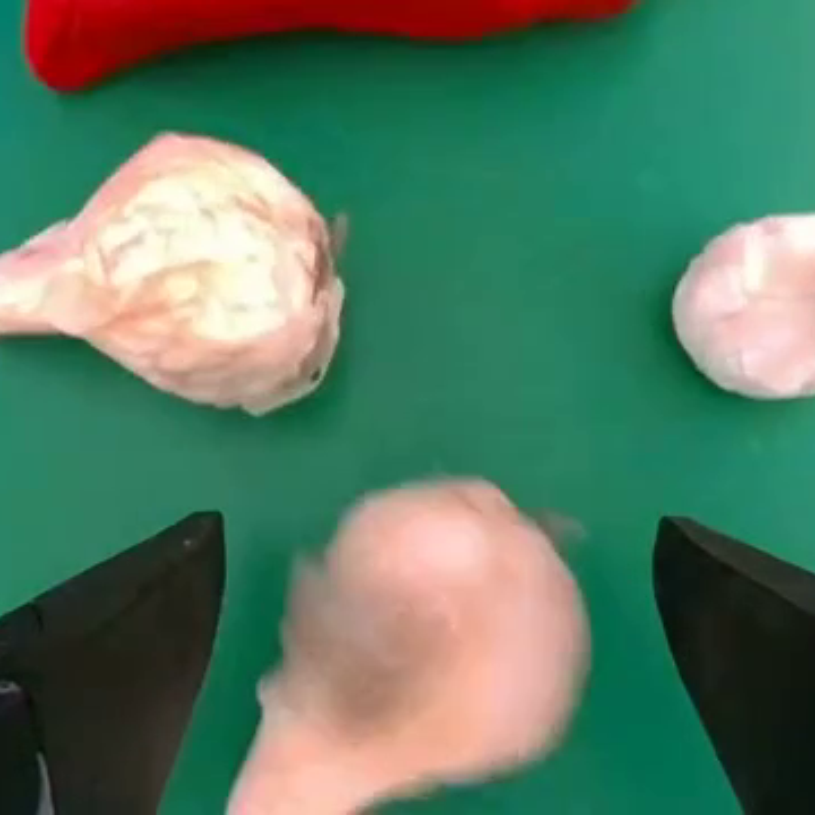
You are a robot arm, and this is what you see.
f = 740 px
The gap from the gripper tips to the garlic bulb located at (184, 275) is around 5.5 cm.
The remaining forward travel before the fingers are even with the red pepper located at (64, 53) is 6.3 cm.
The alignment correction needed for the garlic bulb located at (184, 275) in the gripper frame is 3.9 cm to the left and 3.8 cm up.
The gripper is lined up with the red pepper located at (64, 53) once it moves 7.3 cm to the left and 7.3 cm up.
